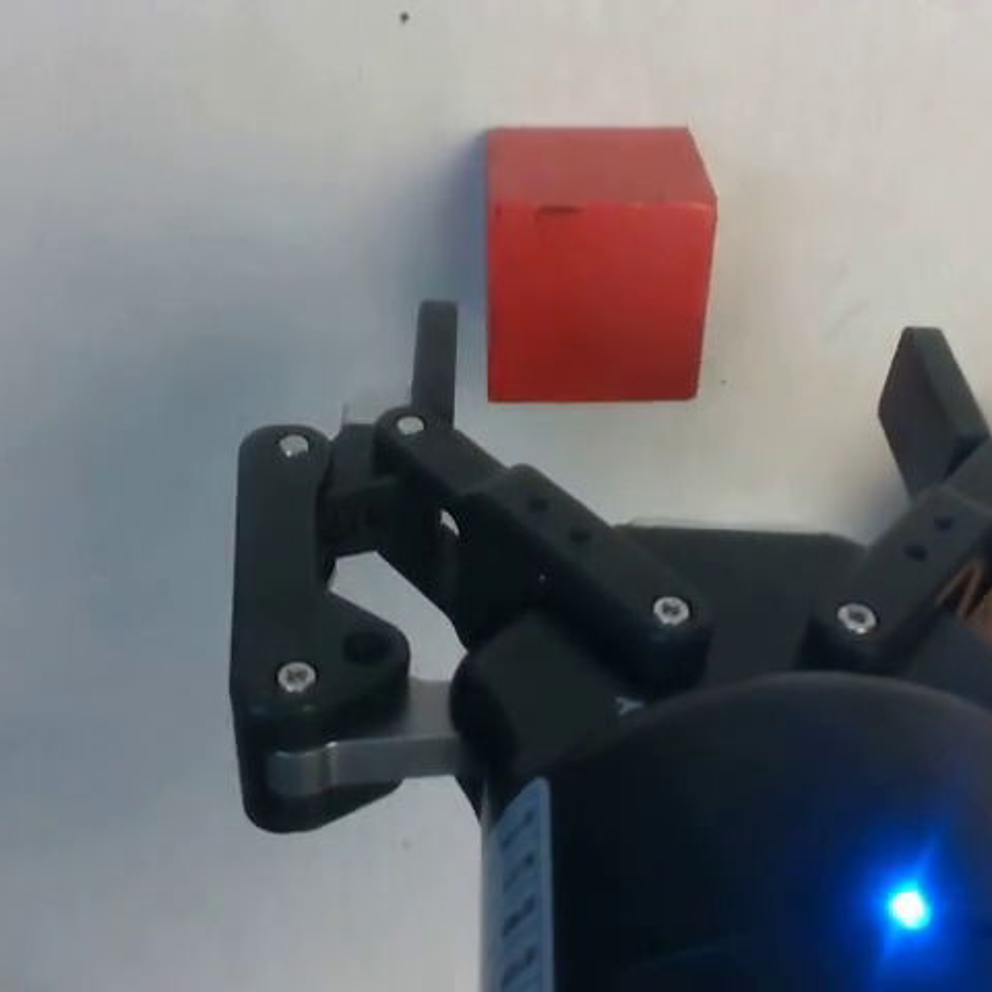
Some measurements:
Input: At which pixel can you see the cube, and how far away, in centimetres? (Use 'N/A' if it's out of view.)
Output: (598, 261), 28 centimeters
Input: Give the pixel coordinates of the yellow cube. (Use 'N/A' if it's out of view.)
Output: N/A
